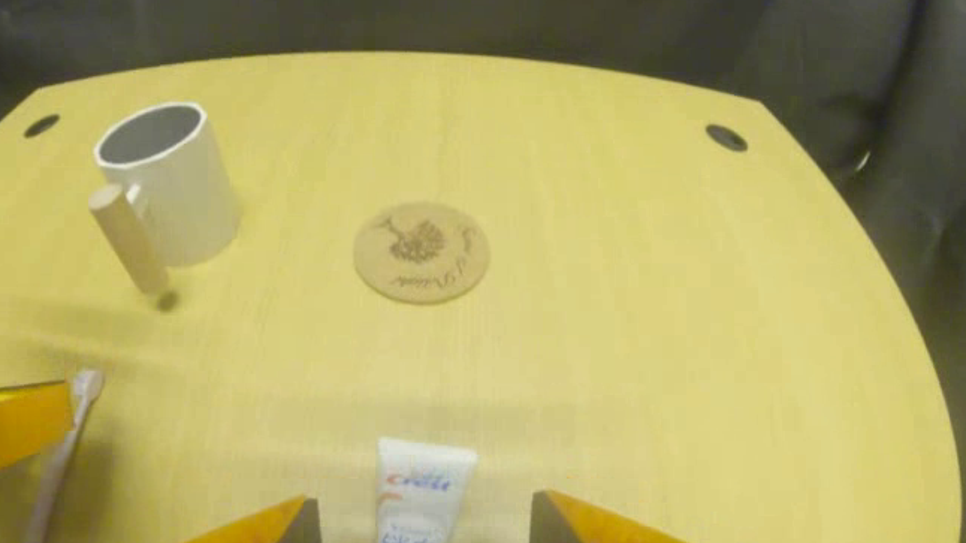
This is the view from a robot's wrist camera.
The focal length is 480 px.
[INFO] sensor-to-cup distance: 250 mm
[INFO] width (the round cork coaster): 88 mm
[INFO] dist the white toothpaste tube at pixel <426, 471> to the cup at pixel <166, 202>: 220 mm
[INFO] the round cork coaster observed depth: 319 mm
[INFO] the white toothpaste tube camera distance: 195 mm
